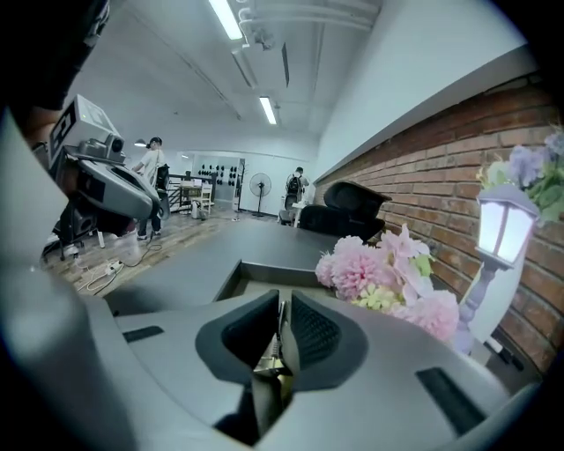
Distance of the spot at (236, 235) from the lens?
0.41 m
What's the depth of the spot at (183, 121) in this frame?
3.71 m
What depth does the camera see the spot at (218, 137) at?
3.96 m
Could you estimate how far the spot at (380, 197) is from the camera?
0.49 m
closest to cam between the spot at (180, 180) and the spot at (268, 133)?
the spot at (180, 180)
